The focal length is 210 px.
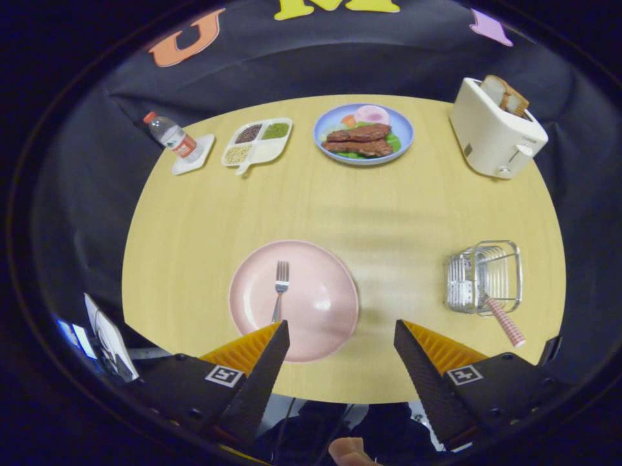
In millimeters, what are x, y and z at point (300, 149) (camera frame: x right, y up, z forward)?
(-27, 201, 406)

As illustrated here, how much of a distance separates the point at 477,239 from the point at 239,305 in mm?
419

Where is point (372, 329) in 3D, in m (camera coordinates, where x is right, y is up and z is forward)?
(0.086, -0.167, 0.271)

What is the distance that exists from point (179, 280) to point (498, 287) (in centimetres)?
61.7

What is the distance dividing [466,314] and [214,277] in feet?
1.462

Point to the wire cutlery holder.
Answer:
[483, 276]

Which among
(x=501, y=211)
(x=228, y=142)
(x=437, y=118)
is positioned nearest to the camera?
(x=501, y=211)

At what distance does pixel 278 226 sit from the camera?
1.174 feet

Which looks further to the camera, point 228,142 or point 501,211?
point 228,142

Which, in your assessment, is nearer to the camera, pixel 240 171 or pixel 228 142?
pixel 240 171

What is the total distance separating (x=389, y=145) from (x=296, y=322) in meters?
0.376

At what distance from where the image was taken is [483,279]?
0.795 ft

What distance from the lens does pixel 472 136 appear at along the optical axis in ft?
0.864

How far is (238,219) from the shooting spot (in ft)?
1.251

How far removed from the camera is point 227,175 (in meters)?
0.427

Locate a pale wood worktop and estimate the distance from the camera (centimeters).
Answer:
(341, 213), 34.1 centimeters

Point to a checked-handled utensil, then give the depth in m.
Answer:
(506, 321), 0.118 m

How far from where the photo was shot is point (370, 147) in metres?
0.331

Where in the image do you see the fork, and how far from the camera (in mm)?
(279,292), 312 mm

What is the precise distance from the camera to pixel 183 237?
40.3 cm

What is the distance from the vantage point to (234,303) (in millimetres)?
305

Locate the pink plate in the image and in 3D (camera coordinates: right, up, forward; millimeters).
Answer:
(322, 303), at (14, -120, 293)
